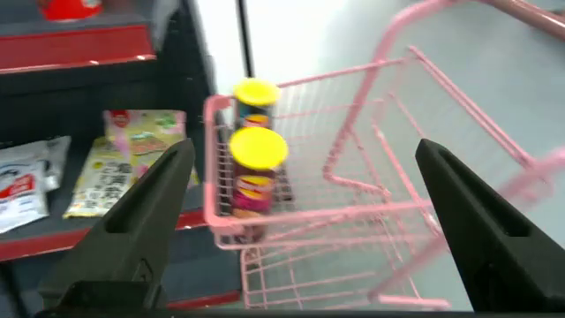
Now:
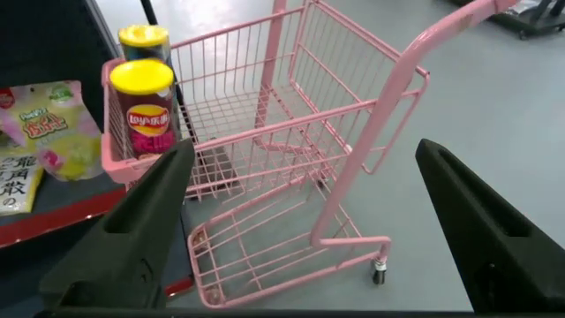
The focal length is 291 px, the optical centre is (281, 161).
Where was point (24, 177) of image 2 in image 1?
[121, 184]
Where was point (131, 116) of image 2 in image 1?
[242, 181]
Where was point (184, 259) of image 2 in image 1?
[232, 273]
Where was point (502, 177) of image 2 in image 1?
out of view
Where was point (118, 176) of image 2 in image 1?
[219, 230]
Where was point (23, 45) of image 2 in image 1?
[140, 67]
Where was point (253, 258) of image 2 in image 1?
[301, 288]
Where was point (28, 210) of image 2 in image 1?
hidden
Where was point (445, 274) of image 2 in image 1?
out of view
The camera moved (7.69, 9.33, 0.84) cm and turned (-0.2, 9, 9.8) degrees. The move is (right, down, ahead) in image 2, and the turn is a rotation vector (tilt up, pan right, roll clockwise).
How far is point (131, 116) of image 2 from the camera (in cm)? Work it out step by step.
Same point in image 1: (242, 181)
Lens distortion: small
Corrected for the turn = (242, 181) rotated by (0.2, -9, -9.8) degrees = (198, 191)
Disparity in y = 191 - 116 = 75 px
Pixels from centre = 191 - 161 = 30 px
Depth = (focal length * move down - pixels from centre * move ahead) / disparity = (291 * 9.33 - 30 * 0.84) / 75 = (2715.03 - 25.2) / 75 = 2689.83 / 75 = 35.9 cm
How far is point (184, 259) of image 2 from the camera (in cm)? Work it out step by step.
Same point in image 1: (232, 273)
Lens distortion: small
Corrected for the turn = (232, 273) rotated by (0.2, -9, -9.8) degrees = (204, 287)
Disparity in y = 287 - 259 = 28 px
Pixels from centre = 287 - 161 = 126 px
Depth = (focal length * move down - pixels from centre * move ahead) / disparity = (291 * 9.33 - 126 * 0.84) / 28 = (2715.03 - 105.84) / 28 = 2609.19 / 28 = 93.2 cm
